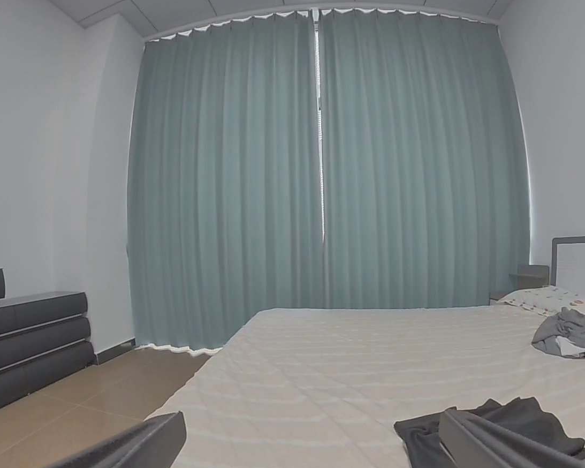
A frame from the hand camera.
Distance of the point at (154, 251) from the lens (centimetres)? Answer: That's 219.9 cm.
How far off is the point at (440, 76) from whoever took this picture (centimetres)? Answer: It's roughly 199.2 cm from the lens.
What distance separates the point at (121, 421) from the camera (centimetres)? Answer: Estimated at 100.4 cm.
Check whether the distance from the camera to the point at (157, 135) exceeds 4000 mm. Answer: No.
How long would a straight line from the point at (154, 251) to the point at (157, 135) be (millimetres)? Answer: About 1002 mm apart.
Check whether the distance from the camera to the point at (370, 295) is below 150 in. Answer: Yes.
